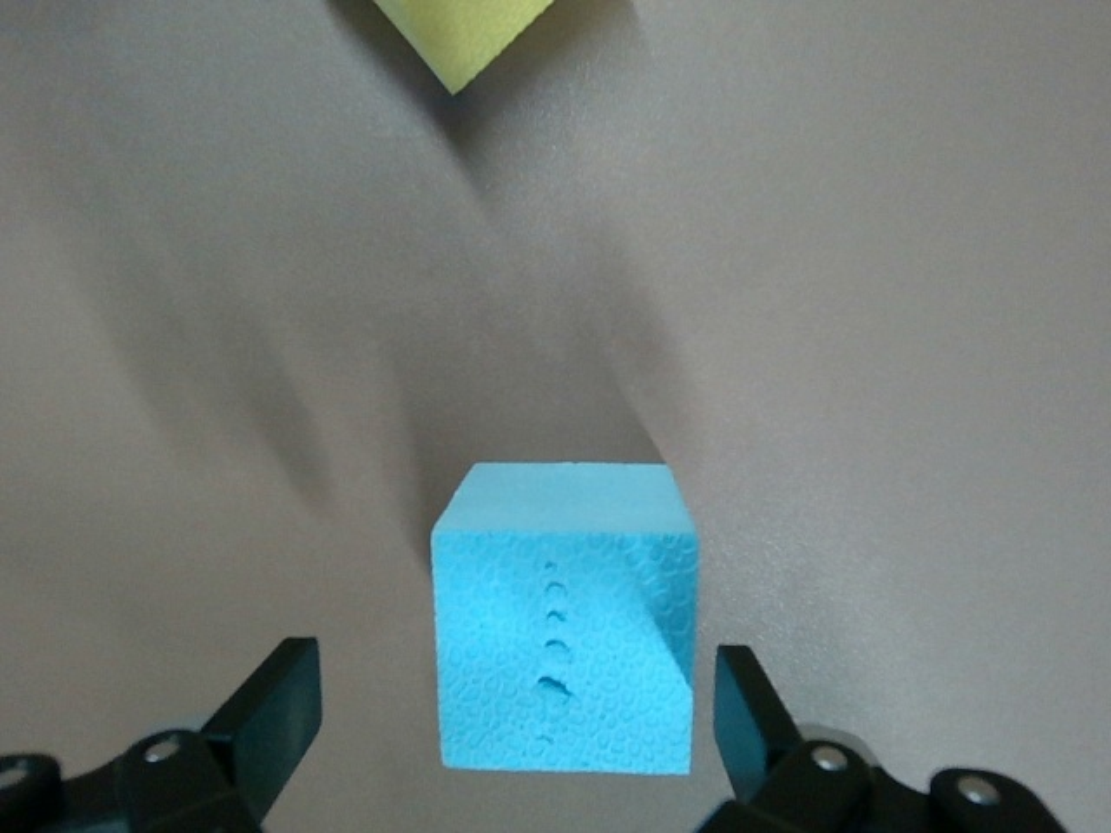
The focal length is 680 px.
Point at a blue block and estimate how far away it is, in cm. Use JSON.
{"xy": [565, 563], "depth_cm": 14.7}
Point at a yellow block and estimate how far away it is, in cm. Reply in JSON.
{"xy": [457, 35], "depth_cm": 15.9}
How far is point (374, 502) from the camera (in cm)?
21.0
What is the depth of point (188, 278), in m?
0.200
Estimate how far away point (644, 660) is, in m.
0.151
